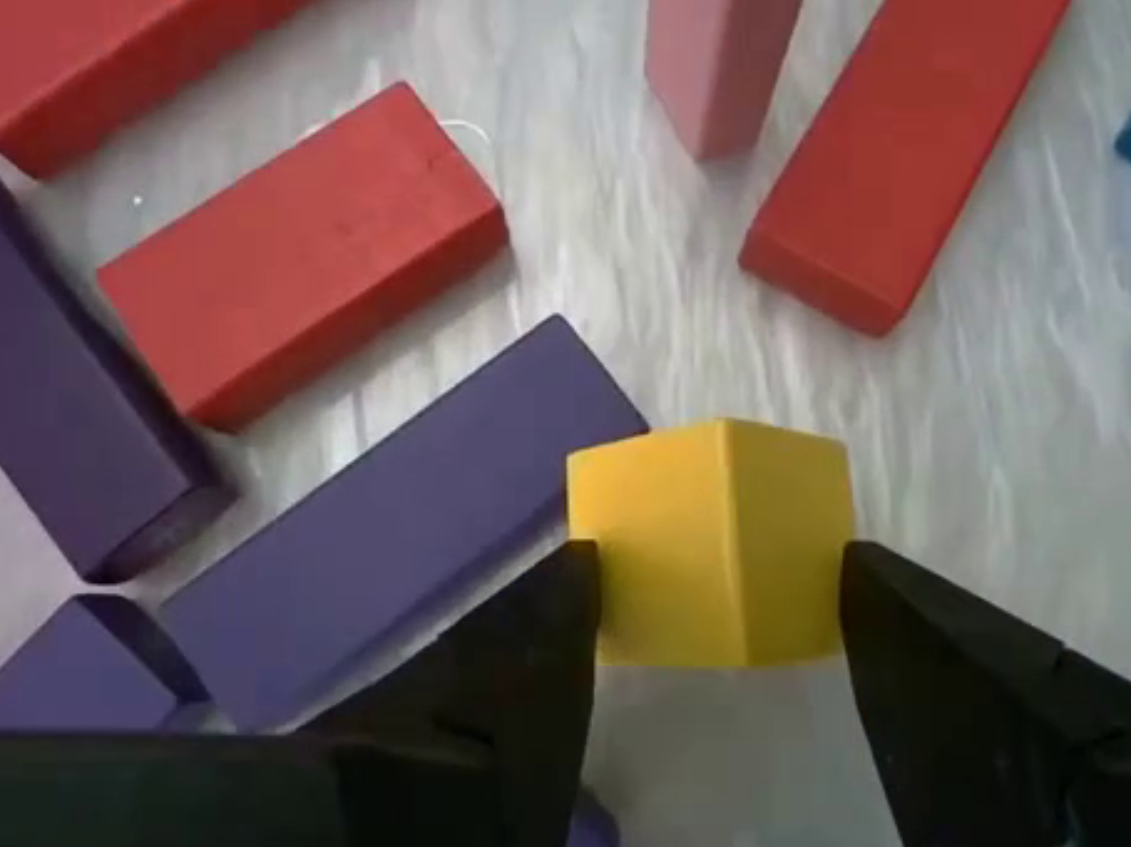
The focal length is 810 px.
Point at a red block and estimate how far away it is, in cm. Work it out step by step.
Position in the image: (871, 192)
Endpoints: (834, 91), (981, 169)
Span in pixels = √((981 − 834)² + (169 − 91)²) = 166 px
True span ≈ 2.5 cm
Depth = focal length × true span ÷ span in pixels = 810 × 2.5 ÷ 166 = 12.2 cm
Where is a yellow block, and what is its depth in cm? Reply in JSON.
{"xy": [709, 502], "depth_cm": 9.4}
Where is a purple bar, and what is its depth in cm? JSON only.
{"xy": [98, 450], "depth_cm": 10.8}
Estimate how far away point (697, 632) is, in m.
0.09
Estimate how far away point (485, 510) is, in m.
0.11
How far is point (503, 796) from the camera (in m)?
0.07
